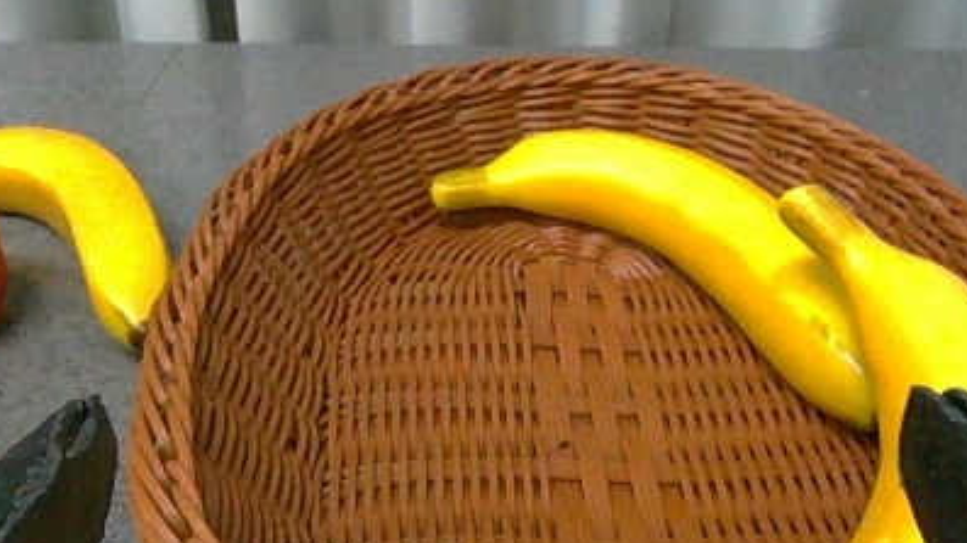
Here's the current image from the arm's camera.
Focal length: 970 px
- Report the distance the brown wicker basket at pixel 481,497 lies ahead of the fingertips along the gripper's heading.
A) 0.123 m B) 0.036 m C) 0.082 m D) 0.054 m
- A
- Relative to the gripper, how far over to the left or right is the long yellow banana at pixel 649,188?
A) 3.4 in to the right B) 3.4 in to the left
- A
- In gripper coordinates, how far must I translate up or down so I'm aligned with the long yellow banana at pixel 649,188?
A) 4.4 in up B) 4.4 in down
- B
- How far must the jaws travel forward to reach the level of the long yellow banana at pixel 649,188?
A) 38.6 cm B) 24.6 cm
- B
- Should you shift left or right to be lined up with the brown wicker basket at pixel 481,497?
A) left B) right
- B
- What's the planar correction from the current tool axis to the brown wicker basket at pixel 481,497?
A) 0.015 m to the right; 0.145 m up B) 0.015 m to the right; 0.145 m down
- B
